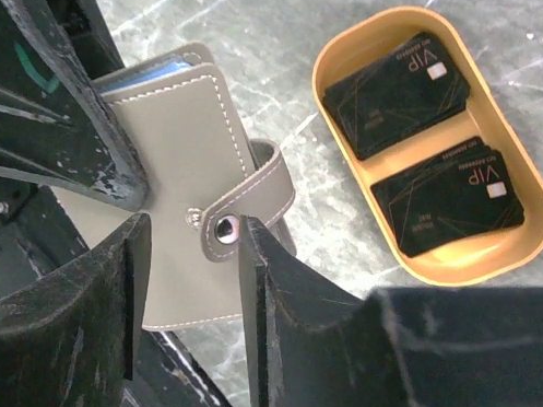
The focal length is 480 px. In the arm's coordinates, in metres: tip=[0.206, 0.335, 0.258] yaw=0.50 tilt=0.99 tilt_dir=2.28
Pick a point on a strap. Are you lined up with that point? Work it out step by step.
Strap: pixel (260, 199)
Going straight down, the gripper lands at: (209, 223)
Gap right in the image ≈ 0.016 m
Gap up in the image ≈ 0.008 m
Image right, in the arm's axes = (cos(yaw), sin(yaw)) = (cos(0.50), sin(0.50)) = (0.878, 0.479)
Image up, in the arm's axes = (-sin(yaw), cos(yaw)) = (-0.479, 0.878)
Move = gap right × image right + gap up × image up = 0.016 × (0.878, 0.479) + 0.008 × (-0.479, 0.878) = (0.010, 0.015) m
Target = tip + move = (0.206, 0.335) + (0.010, 0.015) = (0.216, 0.350) m
Distance to move = √(0.010² + 0.015²) = 0.018 m
Lined up (within 0.02 m)? 0.018 < 0.02, so yes
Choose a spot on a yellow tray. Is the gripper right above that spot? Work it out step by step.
Yellow tray: pixel (465, 260)
Going straight down, the gripper lands at: (209, 223)
Gap right in the image ≈ 0.117 m
Gap up in the image ≈ -0.033 m
Image right, in the arm's axes = (cos(yaw), sin(yaw)) = (cos(0.50), sin(0.50)) = (0.878, 0.479)
Image up, in the arm's axes = (-sin(yaw), cos(yaw)) = (-0.479, 0.878)
Move = gap right × image right + gap up × image up = 0.117 × (0.878, 0.479) + (-0.033) × (-0.479, 0.878) = (0.119, 0.027) m
Target = tip + move = (0.206, 0.335) + (0.119, 0.027) = (0.325, 0.362) m
Distance to move = √(0.119² + 0.027²) = 0.122 m
Lined up (within 0.02 m)? 0.122 ≥ 0.02, so no
